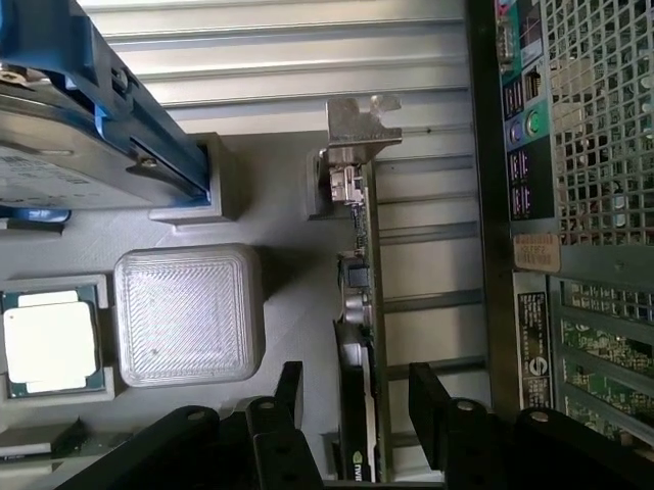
d(the drive at pixel (61, 132), the point at (480, 274)) - 21.1cm
range to the drive at pixel (61, 132) - 9.3cm
the grey square block at pixel (189, 317) z-depth - 8.0cm
sensor-to-gpu at pixel (360, 307) distance - 15.0cm
true distance the gpu at pixel (360, 307) to the grey square block at pixel (189, 317) - 8.1cm
sensor-to-point at (122, 289) distance - 8.0cm
est. distance the point at (122, 289) to the point at (411, 212) - 17.9cm
the point at (480, 70) range from camera - 21.4cm
